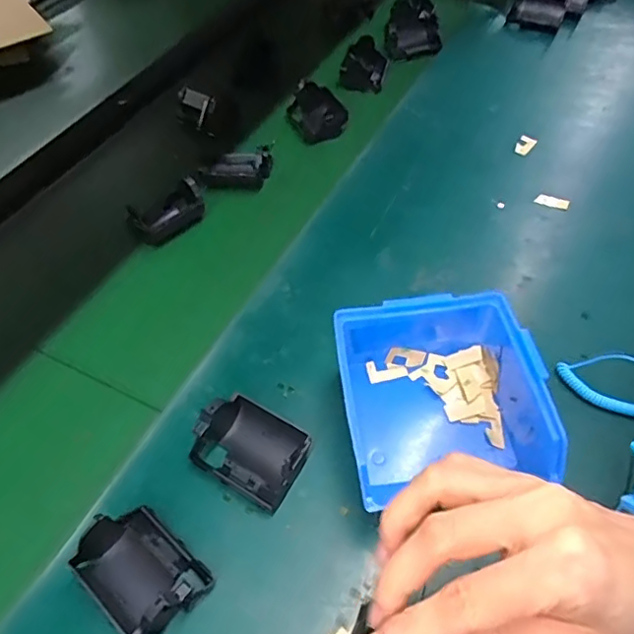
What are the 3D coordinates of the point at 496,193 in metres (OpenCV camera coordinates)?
(0.179, -0.123, 0.556)

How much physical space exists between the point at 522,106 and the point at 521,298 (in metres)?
0.283

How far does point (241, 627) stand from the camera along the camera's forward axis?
335 millimetres

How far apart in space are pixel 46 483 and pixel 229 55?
24.38 inches

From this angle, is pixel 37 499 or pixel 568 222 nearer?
pixel 37 499

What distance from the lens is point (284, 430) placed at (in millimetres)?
380

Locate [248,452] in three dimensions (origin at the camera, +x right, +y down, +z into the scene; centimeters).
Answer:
(-4.7, 9.3, 38.4)

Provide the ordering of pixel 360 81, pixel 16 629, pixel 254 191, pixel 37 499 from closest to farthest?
pixel 16 629, pixel 37 499, pixel 254 191, pixel 360 81

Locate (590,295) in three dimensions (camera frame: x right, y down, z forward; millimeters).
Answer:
(231, -18, 474)

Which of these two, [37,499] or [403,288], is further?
[403,288]

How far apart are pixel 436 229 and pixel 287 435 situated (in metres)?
0.256

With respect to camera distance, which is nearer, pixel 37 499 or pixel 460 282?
pixel 37 499

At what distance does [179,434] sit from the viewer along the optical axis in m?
0.402

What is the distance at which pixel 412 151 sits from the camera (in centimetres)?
60.6

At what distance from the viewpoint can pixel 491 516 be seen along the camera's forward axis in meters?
0.218

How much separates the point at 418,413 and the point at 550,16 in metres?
0.647

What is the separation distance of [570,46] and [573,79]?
0.319 feet

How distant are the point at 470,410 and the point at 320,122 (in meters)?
0.376

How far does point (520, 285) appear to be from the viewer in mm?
489

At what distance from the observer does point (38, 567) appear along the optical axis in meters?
0.362

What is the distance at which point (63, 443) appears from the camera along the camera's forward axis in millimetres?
422

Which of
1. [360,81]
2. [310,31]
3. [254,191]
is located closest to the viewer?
[254,191]

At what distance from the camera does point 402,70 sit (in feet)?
2.400
